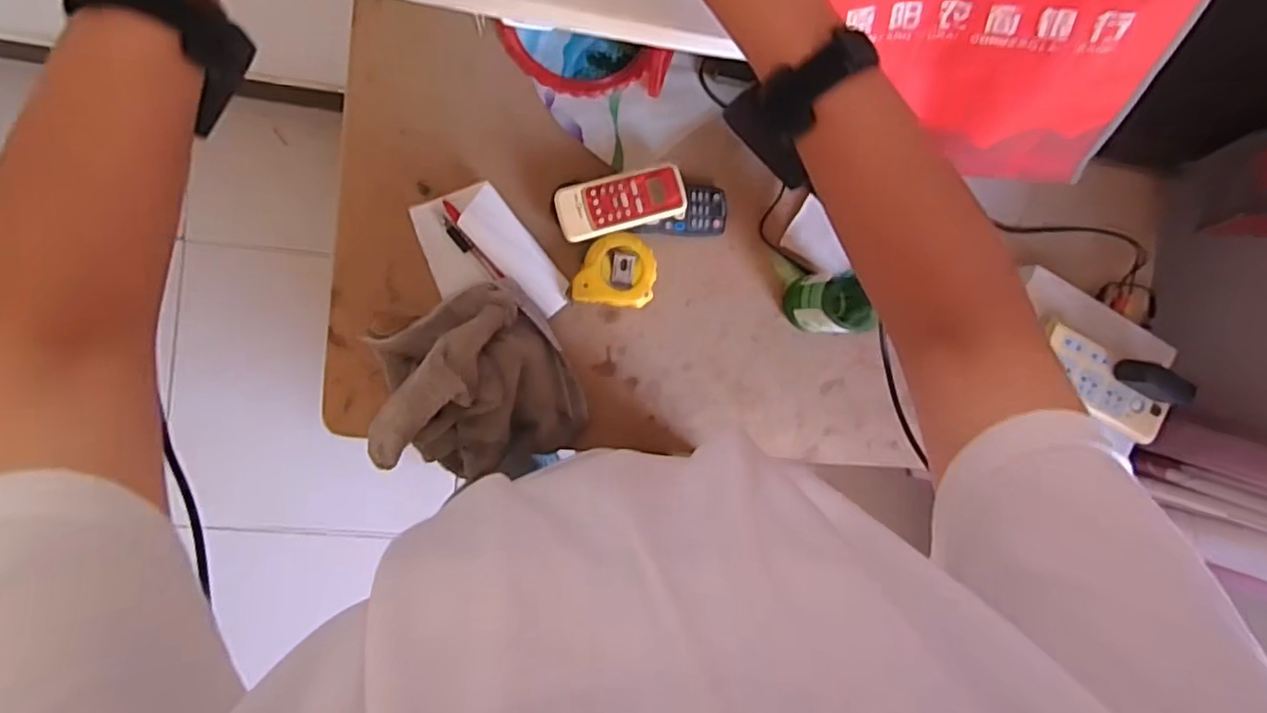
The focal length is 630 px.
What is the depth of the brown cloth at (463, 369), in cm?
62.3
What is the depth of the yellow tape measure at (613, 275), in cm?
67.8
